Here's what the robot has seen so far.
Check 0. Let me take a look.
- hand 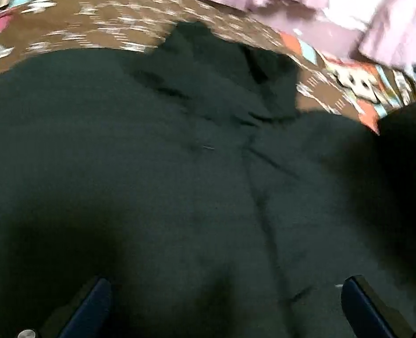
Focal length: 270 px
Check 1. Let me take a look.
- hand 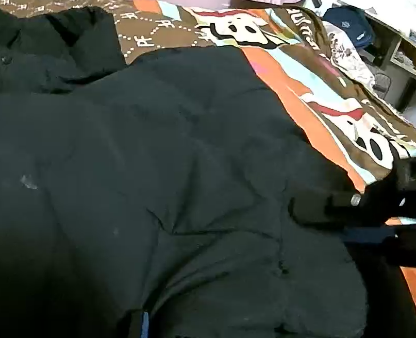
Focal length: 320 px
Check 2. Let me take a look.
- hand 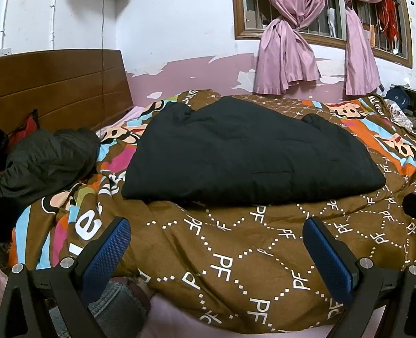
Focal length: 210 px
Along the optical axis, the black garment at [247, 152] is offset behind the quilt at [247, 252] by 0.057m.
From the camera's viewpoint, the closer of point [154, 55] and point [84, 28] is point [84, 28].
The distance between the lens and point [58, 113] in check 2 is 0.721m.
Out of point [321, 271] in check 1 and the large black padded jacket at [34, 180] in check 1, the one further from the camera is point [321, 271] in check 1.
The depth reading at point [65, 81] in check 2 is 0.736m.
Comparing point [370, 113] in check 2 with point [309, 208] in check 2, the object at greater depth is point [370, 113] in check 2.
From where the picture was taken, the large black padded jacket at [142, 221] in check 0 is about 0.173m away.
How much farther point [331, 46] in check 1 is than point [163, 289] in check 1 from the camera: 0.942m.
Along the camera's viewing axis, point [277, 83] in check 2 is 1.263m out.
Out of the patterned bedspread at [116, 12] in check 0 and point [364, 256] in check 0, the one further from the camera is the patterned bedspread at [116, 12] in check 0.
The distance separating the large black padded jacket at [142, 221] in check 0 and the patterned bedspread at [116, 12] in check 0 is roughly 0.597m.
